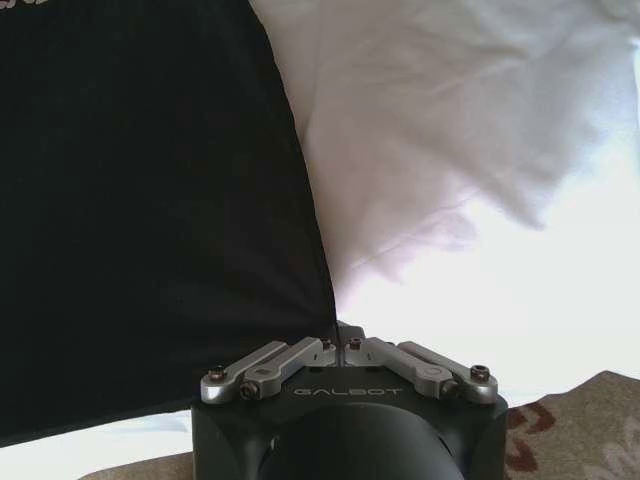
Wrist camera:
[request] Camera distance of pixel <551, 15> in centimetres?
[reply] The depth is 23.8 centimetres.
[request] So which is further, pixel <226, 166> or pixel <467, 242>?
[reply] Pixel <226, 166> sits farther back.
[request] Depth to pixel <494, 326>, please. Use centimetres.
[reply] Around 25.1 centimetres.
